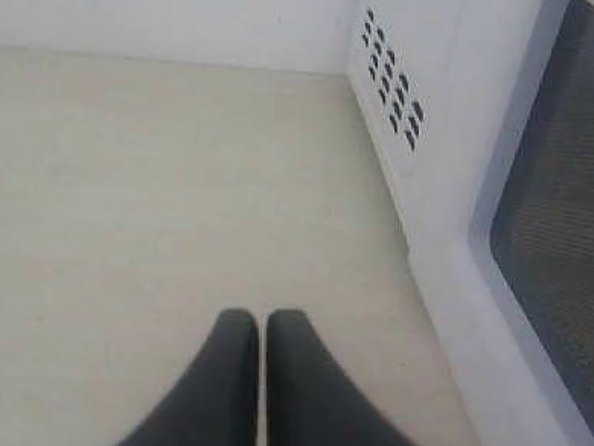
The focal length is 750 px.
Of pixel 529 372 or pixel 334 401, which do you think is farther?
pixel 529 372

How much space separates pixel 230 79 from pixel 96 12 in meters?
0.127

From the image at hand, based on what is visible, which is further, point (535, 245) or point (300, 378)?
point (535, 245)

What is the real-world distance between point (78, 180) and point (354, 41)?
0.262 metres

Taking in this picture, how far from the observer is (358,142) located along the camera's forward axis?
0.594 metres

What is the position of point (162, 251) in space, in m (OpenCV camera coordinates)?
(-0.081, 0.017, 0.447)

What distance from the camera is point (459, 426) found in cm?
36.7

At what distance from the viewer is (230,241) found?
1.525 ft

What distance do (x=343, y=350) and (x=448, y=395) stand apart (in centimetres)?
5.7

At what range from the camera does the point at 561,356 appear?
0.306m

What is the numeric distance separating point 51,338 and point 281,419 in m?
0.321

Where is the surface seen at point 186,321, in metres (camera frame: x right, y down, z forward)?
(-0.059, 0.053, 0.402)

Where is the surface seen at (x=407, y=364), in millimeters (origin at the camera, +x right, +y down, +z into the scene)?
(57, 74, 397)

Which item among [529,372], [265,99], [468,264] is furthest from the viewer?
[265,99]

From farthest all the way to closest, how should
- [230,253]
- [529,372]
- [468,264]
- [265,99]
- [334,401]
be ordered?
[265,99]
[230,253]
[468,264]
[529,372]
[334,401]

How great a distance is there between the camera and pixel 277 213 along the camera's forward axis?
1.629ft

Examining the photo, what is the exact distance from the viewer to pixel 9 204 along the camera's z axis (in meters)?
0.467

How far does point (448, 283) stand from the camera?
39.9 cm

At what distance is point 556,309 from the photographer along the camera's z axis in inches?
12.22

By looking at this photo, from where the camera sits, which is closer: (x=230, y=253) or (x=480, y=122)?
(x=480, y=122)

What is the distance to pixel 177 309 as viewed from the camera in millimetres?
409

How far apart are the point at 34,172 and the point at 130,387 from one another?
20.4 centimetres

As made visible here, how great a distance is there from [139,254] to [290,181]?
136 millimetres
